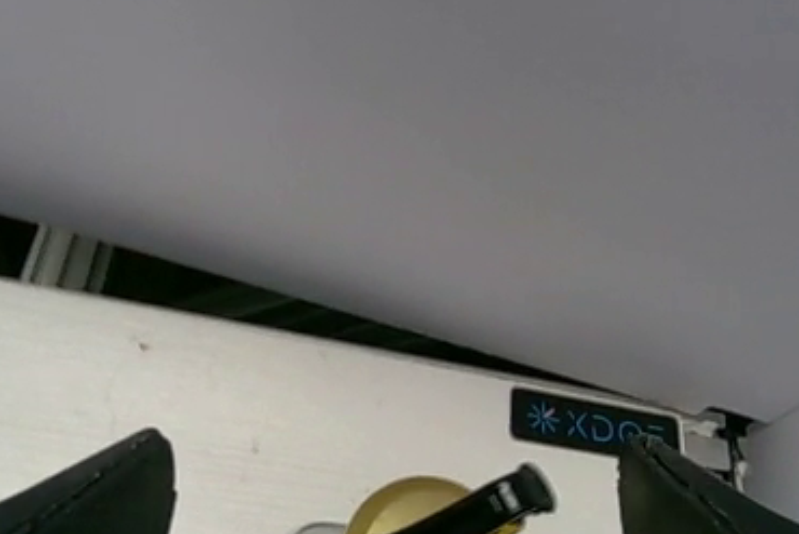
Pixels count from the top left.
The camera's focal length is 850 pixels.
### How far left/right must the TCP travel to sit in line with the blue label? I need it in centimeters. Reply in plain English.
Estimate: 7.7 centimetres to the right.

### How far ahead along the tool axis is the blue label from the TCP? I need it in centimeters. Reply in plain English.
Still 20.8 centimetres.

